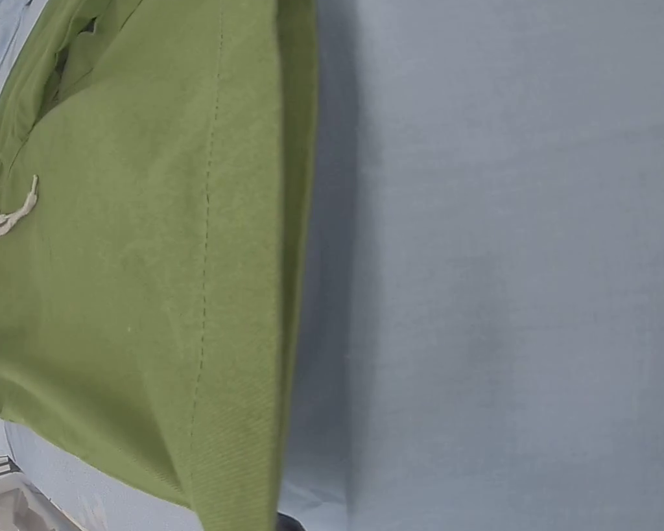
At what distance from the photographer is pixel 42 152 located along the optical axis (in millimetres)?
197

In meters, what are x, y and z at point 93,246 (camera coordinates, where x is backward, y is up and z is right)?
(-0.152, 0.016, -0.125)

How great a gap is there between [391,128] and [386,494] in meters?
0.093

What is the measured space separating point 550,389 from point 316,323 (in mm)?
59

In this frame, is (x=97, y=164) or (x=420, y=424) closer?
(x=420, y=424)

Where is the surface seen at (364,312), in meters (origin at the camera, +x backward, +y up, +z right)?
(-0.085, -0.012, 0.008)

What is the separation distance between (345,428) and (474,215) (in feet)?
0.200

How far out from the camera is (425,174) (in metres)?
0.082

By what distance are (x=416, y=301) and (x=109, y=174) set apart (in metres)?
0.156

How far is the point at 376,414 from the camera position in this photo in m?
0.080

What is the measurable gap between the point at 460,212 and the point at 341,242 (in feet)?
0.101

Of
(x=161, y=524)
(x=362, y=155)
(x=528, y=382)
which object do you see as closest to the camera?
(x=528, y=382)

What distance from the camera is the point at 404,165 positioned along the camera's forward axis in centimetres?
8.4

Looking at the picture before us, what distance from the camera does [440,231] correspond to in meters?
0.079

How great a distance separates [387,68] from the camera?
89 mm

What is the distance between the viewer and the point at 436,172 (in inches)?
3.17

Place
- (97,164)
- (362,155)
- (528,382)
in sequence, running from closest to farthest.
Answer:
(528,382), (362,155), (97,164)

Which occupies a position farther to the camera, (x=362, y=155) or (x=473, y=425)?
(x=362, y=155)

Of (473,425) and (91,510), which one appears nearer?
(473,425)

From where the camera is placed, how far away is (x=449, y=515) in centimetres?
6.6

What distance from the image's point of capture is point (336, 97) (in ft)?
0.321

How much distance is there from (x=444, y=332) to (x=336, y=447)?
4.2cm

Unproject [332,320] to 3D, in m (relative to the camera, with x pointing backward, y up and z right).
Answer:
(-0.091, -0.015, 0.000)
